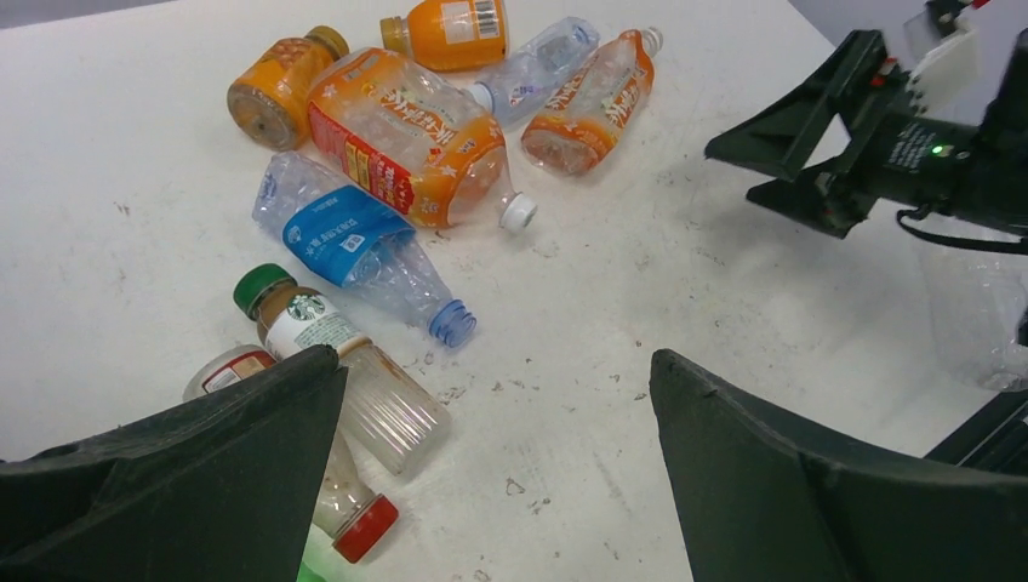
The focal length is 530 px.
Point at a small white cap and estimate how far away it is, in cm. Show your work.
Pixel: (523, 206)
Edges: (509, 230), (529, 196)
Apparent span = sqrt((529 - 509)^2 + (230 - 196)^2) = 39 px
True span: about 3.0 cm
Distance = focal length * true span / apparent span = 530 * 3.0 / 39 = 40.8 cm
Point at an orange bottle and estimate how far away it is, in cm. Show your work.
Pixel: (451, 33)
Edges: (382, 35), (507, 35)
Apparent span = 507 - 382 = 125 px
True span: about 11.6 cm
Distance = focal length * true span / apparent span = 530 * 11.6 / 125 = 49.2 cm
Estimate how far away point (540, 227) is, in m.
0.464
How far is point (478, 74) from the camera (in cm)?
48.8
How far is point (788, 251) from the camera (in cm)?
49.9
